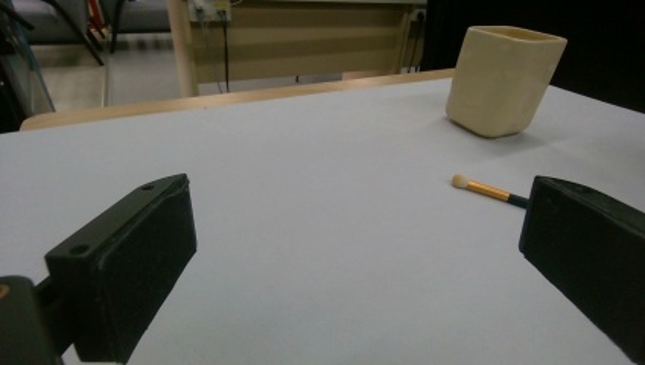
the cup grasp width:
10.1 centimeters.
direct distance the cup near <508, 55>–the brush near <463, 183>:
15.2 centimeters.
